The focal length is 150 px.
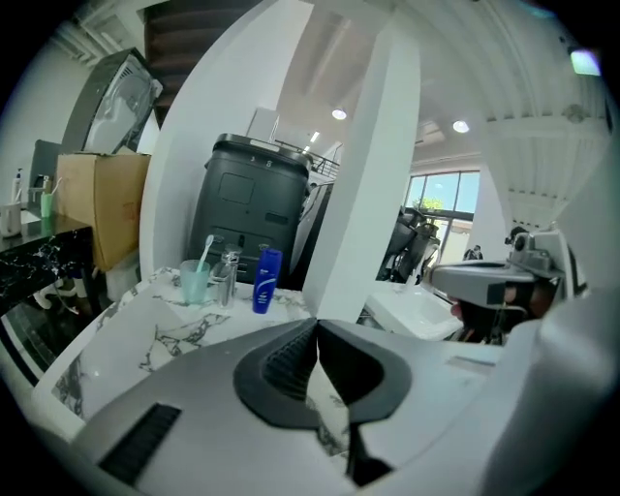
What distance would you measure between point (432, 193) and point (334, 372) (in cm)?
694.3

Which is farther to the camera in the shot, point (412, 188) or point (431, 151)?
point (412, 188)

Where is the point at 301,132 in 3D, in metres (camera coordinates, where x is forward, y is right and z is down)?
(4.614, -0.377, -4.260)

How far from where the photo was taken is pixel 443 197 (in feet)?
13.79

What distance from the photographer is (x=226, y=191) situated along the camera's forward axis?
596 millimetres

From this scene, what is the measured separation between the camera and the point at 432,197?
15.176 ft

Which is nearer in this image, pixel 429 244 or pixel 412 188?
pixel 429 244

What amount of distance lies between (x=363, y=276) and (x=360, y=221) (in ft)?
0.70

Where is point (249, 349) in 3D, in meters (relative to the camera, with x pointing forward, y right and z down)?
(0.061, -0.031, 0.051)

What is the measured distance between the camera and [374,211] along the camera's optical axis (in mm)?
479

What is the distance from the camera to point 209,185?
577mm

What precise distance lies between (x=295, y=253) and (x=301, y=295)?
2.325ft

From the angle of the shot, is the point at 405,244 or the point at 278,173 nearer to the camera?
the point at 278,173

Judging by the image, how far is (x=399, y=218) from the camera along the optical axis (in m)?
1.27

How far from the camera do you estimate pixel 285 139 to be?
4875mm

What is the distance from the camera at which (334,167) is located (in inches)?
234.87

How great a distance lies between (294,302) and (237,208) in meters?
0.50

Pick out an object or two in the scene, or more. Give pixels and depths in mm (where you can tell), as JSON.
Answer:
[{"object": "blue bottle", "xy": [266, 282], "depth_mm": 351}, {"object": "toothbrush", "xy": [204, 254], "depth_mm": 350}, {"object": "faucet", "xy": [228, 276]}]
